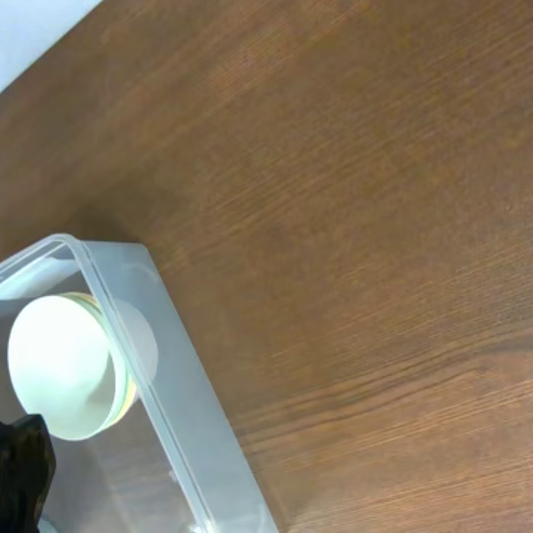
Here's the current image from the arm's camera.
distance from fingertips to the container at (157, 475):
0.415m
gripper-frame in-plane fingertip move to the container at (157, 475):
0.121m to the left and 0.302m down
